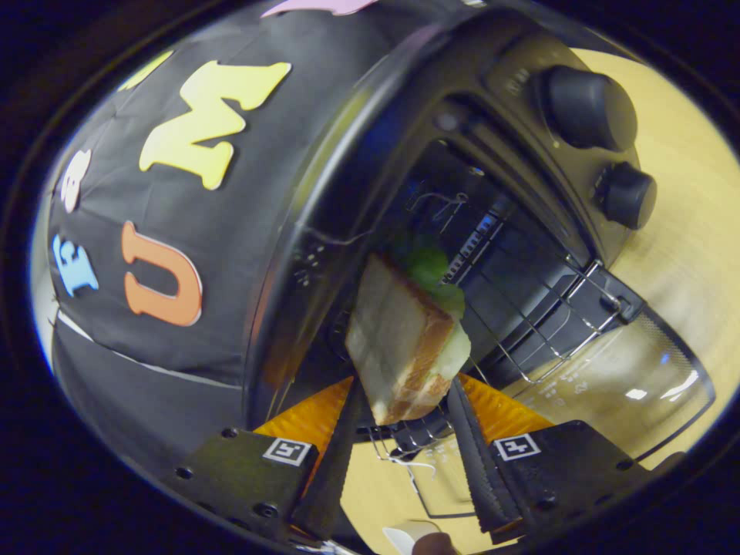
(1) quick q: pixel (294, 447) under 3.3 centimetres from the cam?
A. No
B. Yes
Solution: A.
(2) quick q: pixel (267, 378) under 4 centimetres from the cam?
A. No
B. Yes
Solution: A.
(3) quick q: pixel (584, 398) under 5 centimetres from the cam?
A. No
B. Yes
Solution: A.
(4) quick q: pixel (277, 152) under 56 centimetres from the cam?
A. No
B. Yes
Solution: B.
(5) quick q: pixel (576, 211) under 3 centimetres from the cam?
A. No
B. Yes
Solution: A.
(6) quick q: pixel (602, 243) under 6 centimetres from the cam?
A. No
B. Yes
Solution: A.
